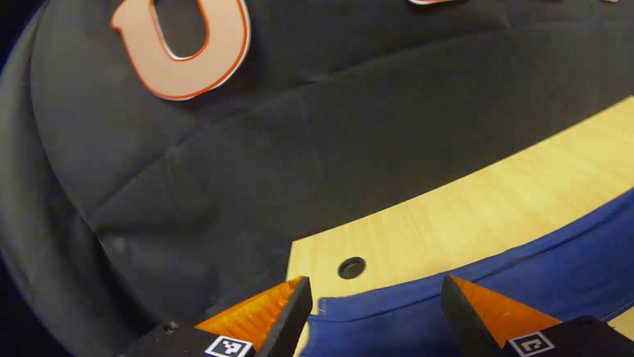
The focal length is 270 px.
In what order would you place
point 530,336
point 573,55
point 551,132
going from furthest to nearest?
point 551,132 → point 573,55 → point 530,336

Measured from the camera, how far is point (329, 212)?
556mm

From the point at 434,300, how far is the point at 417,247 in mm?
132

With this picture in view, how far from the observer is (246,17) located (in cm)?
33.0

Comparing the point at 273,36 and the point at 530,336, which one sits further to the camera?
the point at 273,36

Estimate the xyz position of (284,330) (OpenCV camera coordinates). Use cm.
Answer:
(-1.9, 7.7, 9.9)

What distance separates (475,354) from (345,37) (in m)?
0.438

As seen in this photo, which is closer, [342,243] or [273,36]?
[273,36]

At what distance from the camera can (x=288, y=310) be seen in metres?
0.115

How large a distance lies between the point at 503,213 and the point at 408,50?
0.354 meters

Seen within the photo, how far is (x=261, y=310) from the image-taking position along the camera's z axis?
0.113 metres

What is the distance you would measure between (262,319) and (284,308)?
0.015 metres

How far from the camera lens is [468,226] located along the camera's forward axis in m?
0.377

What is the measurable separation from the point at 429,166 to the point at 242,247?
0.461 metres

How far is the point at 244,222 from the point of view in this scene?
555 mm

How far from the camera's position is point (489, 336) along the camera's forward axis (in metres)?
0.068

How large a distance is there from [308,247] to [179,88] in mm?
443

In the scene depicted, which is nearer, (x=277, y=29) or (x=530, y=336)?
(x=530, y=336)

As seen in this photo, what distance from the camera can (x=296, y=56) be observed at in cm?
37.5

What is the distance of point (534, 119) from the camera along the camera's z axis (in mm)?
406

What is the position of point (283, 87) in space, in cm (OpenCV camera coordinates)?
(-6.0, -16.7, 40.6)

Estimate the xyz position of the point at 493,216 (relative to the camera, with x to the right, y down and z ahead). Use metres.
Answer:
(0.294, 0.077, 0.365)

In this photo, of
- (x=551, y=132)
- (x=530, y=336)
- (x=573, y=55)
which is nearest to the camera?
(x=530, y=336)
